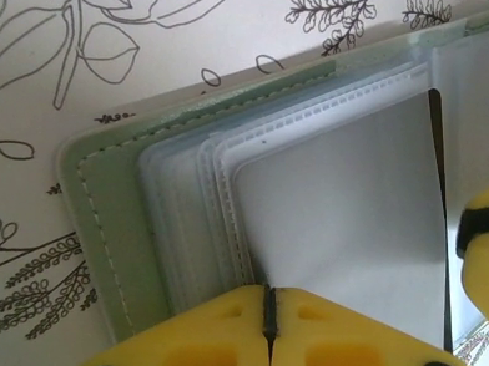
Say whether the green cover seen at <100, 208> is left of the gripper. yes
